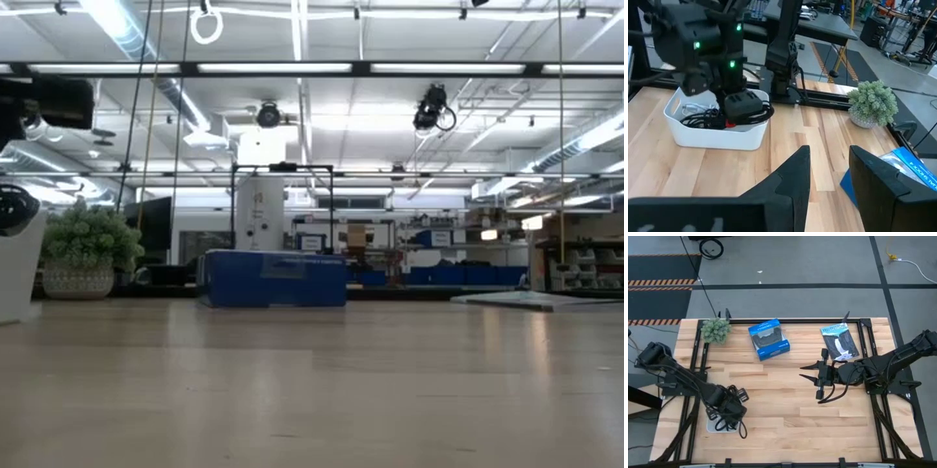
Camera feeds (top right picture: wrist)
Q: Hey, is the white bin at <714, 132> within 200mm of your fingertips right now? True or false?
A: False
